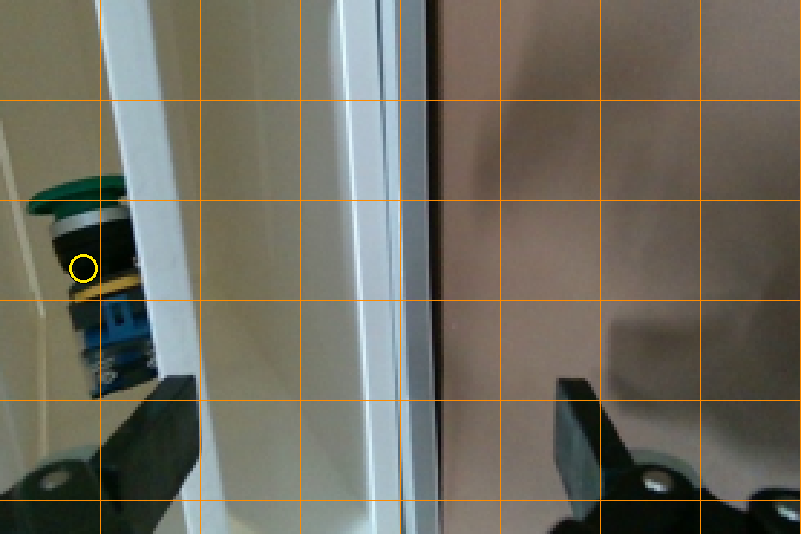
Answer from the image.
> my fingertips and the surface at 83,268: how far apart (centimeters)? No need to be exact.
12 cm
